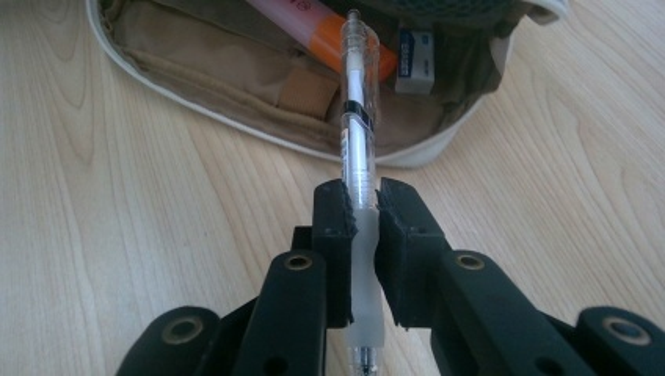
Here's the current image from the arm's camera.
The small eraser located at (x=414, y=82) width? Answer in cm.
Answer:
1.7 centimetres
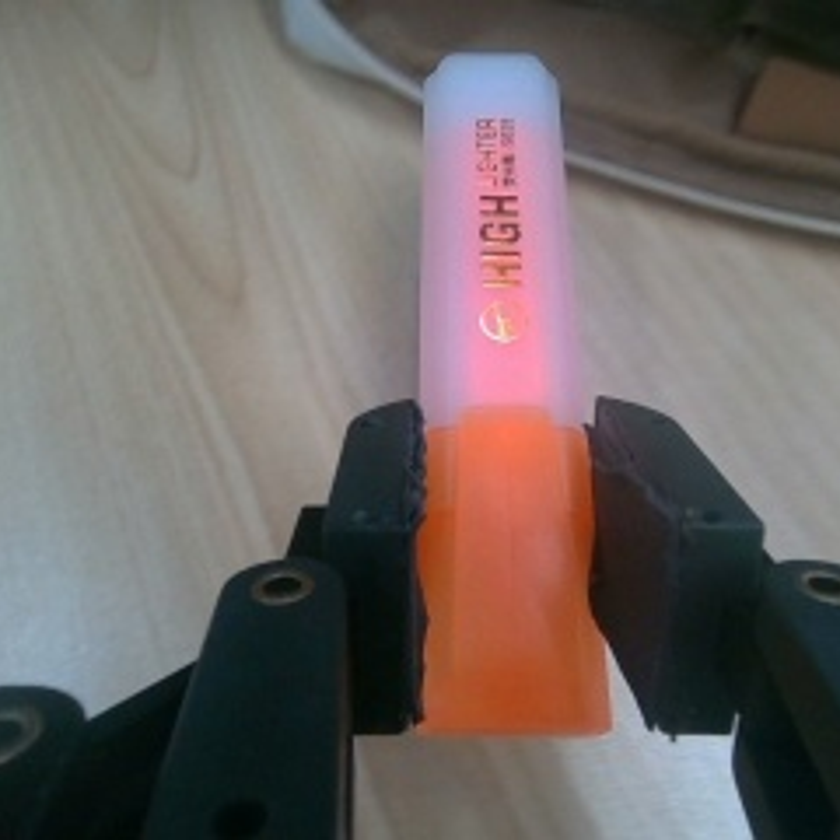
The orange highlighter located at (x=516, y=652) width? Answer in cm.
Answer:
1.9 centimetres
